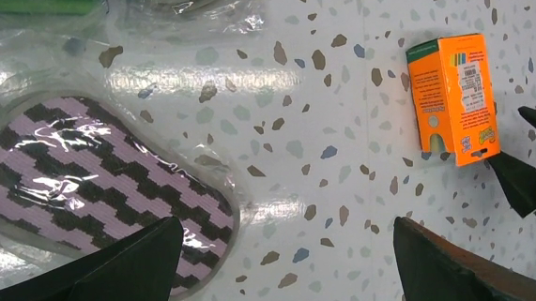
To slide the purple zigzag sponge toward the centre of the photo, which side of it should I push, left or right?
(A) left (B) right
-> A
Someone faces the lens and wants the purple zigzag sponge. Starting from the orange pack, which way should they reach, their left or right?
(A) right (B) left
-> A
